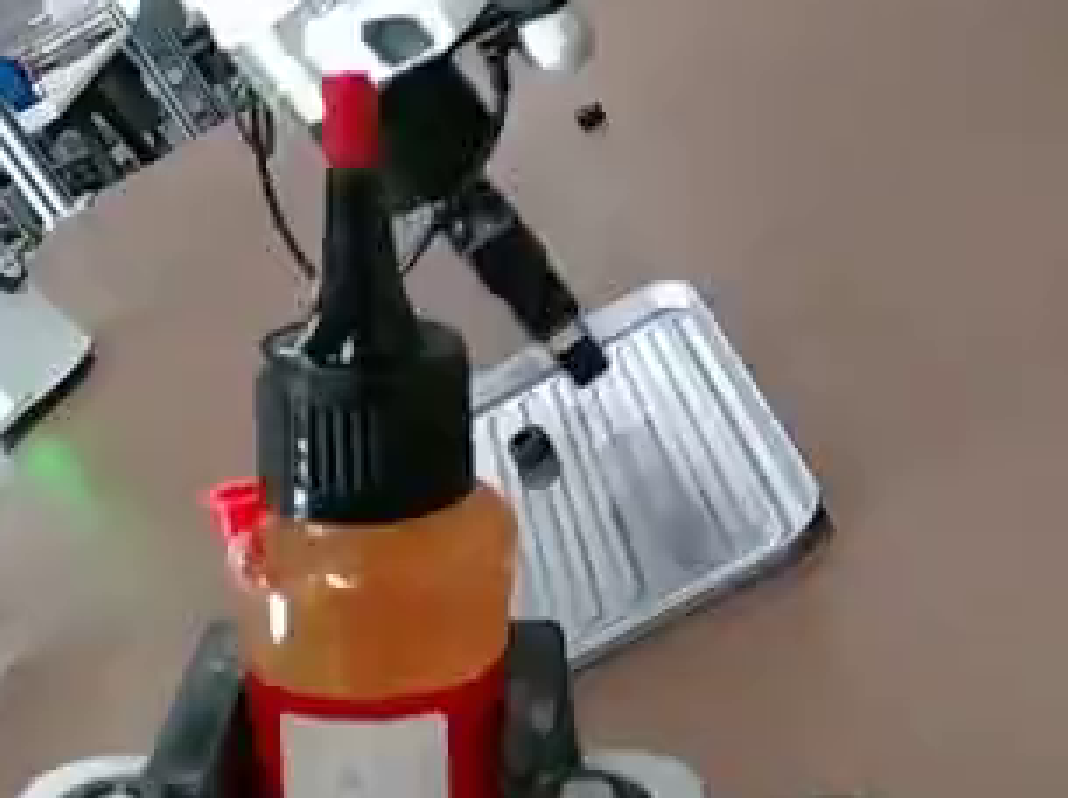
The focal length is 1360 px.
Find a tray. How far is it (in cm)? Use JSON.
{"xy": [684, 491], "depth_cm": 60.4}
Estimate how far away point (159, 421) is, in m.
1.011
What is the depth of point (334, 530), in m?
0.126
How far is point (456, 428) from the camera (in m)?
0.131
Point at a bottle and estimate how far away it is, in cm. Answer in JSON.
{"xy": [379, 561], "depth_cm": 12.5}
